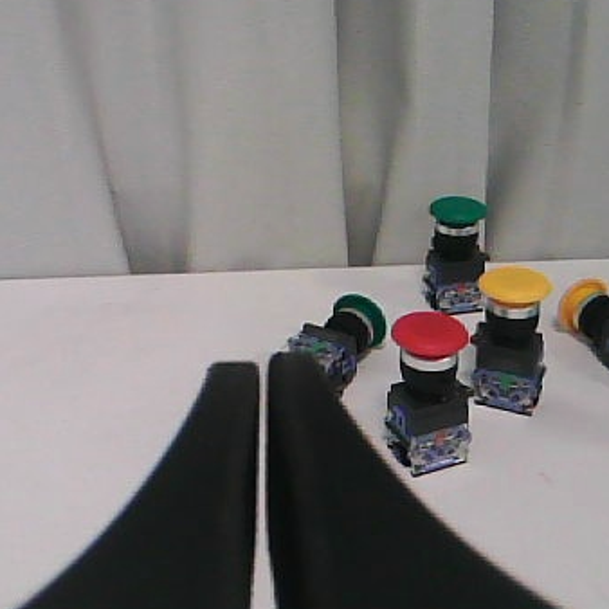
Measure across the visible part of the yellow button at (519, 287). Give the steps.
Actual size ~ 3.7 cm
Endpoints: (480, 287), (550, 287)
Size in pixels = 550 - 480 = 70 px
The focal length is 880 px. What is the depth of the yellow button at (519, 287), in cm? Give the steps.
Distance from the camera = focal length * actual size / size in pixels = 880 * 3.7 / 70 = 46.5 cm
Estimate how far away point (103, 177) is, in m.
0.653
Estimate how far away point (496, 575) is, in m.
0.066
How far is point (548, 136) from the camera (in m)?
0.641
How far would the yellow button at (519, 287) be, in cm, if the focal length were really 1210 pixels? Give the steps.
Distance from the camera = focal length * actual size / size in pixels = 1210 * 3.7 / 70 = 64.0 cm
